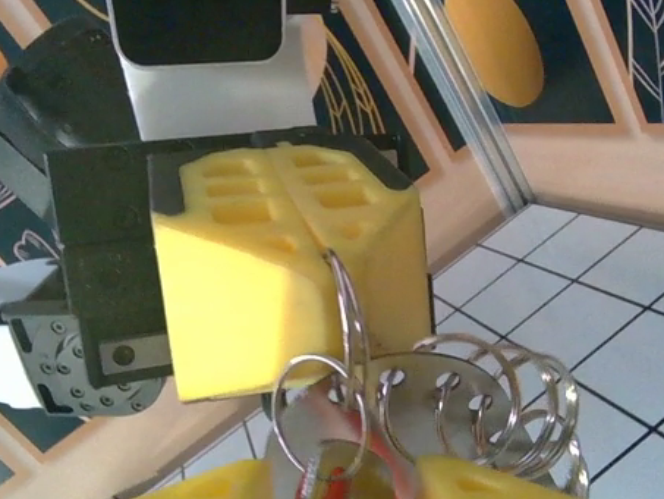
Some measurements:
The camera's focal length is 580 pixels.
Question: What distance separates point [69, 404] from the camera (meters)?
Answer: roughly 0.257 meters

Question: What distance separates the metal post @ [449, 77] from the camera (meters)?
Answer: roughly 0.793 meters

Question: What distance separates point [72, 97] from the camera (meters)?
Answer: roughly 0.212 meters

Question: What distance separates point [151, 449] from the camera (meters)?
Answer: roughly 0.797 meters

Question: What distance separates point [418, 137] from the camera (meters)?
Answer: roughly 0.822 meters

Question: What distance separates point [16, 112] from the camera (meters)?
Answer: roughly 0.209 meters

